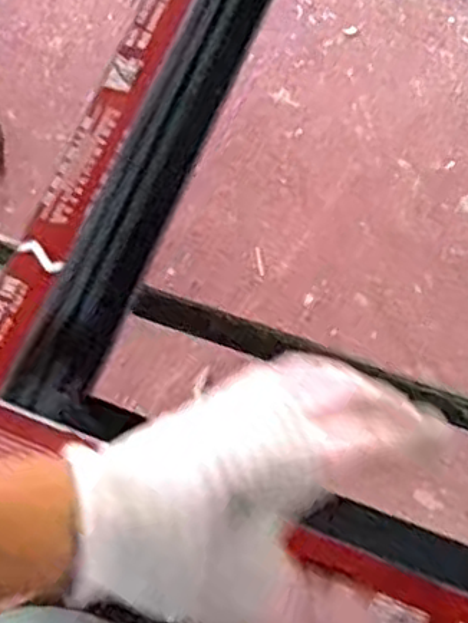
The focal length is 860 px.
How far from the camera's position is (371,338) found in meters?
1.45

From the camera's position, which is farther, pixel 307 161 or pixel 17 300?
pixel 307 161

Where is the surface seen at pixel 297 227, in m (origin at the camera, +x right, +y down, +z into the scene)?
(0.114, -0.149, 1.522)

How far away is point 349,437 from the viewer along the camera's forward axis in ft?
1.30

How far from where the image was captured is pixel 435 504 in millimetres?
1402

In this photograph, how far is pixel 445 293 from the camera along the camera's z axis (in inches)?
57.36

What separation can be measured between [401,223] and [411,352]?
0.755 ft

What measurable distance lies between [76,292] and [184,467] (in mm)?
229

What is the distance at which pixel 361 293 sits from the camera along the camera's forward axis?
1474 millimetres

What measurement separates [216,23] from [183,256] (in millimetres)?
894

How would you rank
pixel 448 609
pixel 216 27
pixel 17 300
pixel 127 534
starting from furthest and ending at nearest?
pixel 216 27, pixel 17 300, pixel 448 609, pixel 127 534

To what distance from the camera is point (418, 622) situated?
0.44m

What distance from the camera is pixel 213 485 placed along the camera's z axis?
382 millimetres

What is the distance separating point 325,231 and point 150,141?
94.0 cm

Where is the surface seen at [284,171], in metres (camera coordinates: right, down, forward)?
(0.093, -0.254, 1.549)

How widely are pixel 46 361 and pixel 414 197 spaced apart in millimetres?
1050

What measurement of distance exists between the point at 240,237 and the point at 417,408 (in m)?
1.10

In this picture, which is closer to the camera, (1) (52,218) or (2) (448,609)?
(2) (448,609)

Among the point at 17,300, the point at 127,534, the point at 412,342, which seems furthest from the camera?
the point at 412,342

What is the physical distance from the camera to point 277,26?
5.219ft

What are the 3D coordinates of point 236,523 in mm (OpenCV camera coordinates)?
(1, 89, 383)

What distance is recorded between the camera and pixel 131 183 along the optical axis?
0.60 meters

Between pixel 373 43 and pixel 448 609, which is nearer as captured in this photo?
pixel 448 609
